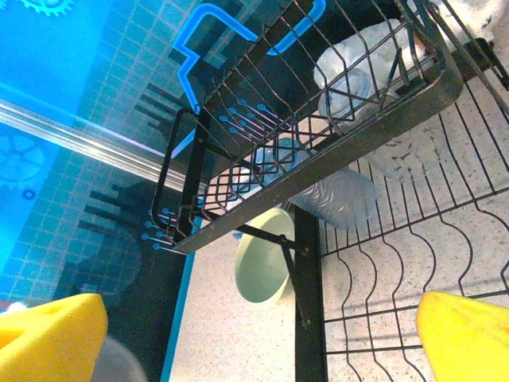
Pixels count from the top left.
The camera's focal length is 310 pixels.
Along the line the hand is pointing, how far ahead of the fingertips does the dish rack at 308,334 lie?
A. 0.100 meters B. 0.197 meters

B

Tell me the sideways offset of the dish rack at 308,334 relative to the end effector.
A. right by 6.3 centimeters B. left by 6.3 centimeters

A

